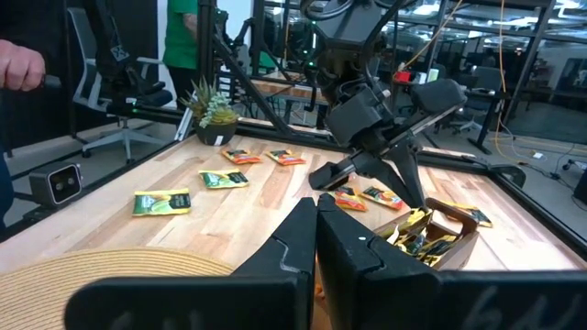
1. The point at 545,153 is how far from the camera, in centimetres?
399.5 centimetres
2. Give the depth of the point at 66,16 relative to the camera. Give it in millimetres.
2171 millimetres
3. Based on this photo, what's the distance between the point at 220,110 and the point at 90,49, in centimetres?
208.7 centimetres
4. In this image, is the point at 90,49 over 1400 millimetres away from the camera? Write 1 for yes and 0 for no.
1
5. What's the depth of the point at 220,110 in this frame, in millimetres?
670 millimetres
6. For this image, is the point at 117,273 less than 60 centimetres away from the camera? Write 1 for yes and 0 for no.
1
